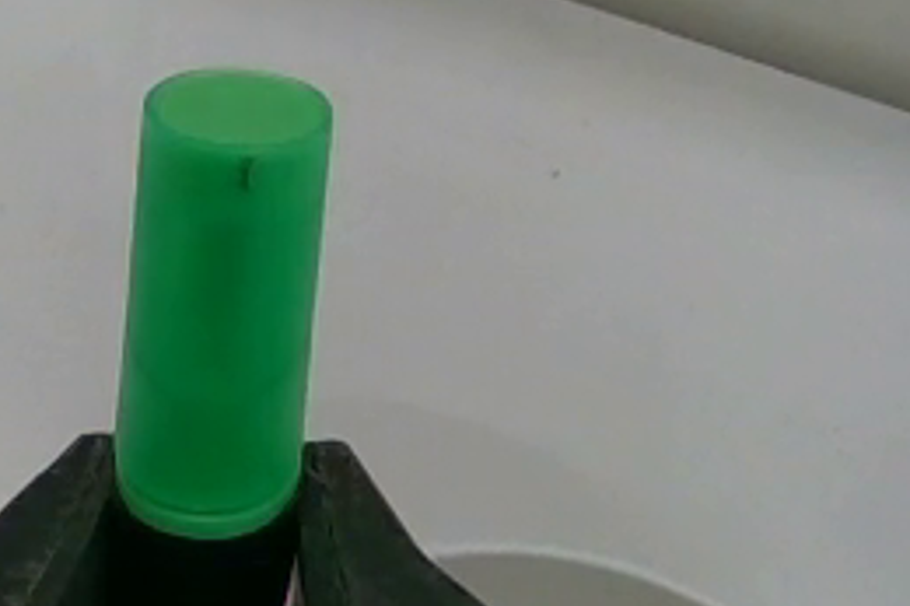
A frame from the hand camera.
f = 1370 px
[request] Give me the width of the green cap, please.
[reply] 15 millimetres
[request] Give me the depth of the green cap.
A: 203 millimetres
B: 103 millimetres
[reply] B
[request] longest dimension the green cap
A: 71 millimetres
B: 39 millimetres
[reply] B
